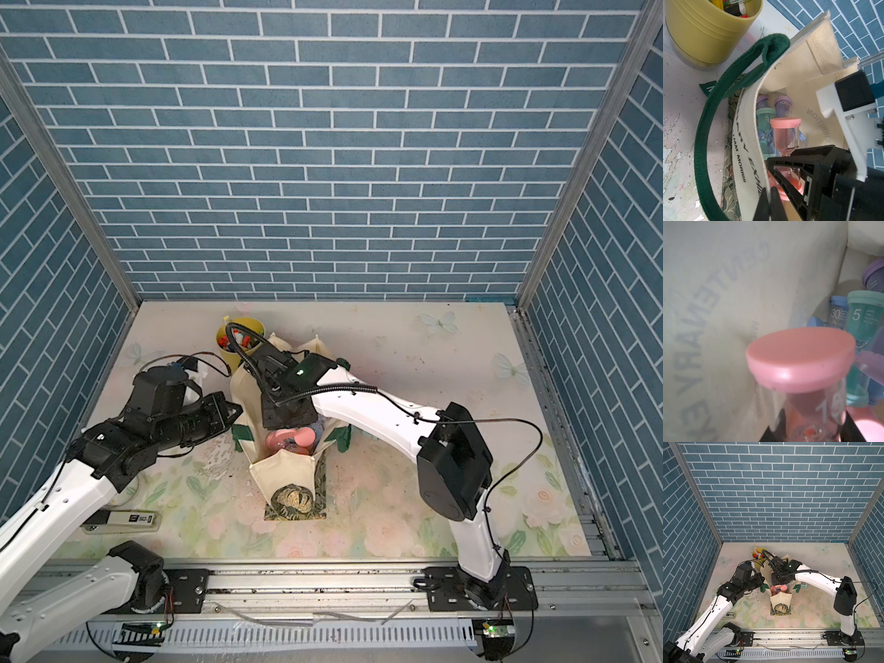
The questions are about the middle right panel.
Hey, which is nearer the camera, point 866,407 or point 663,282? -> Point 663,282.
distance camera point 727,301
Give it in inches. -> 4.0 inches.
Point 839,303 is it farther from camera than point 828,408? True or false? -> True.
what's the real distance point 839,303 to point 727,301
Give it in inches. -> 5.0 inches.
